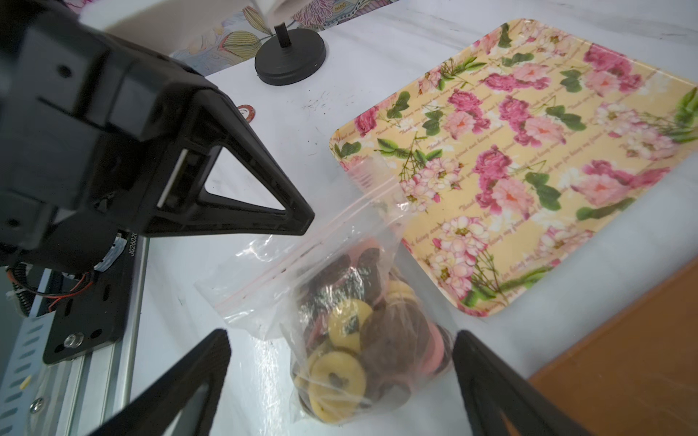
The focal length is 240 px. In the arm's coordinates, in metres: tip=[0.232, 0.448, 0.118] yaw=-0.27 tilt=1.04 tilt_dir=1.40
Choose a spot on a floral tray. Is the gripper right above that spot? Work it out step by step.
Floral tray: at (539, 130)
Where the gripper would land: (363, 360)
Error right in the image ≈ 0.179 m
Error up in the image ≈ 0.179 m
Image right, in the arm's axes = (cos(yaw), sin(yaw)) = (cos(-0.27), sin(-0.27)) = (0.964, -0.267)
Image up, in the arm's axes = (-sin(yaw), cos(yaw)) = (0.267, 0.964)
Move = error right × image right + error up × image up = 0.179 × (0.964, -0.267) + 0.179 × (0.267, 0.964) = (0.220, 0.125) m
New position = tip + move = (0.232, 0.448) + (0.220, 0.125) = (0.452, 0.573) m
Length of the move = √(0.220² + 0.125²) = 0.253 m
Lined up (within 0.02 m)? 0.253 ≥ 0.02, so no
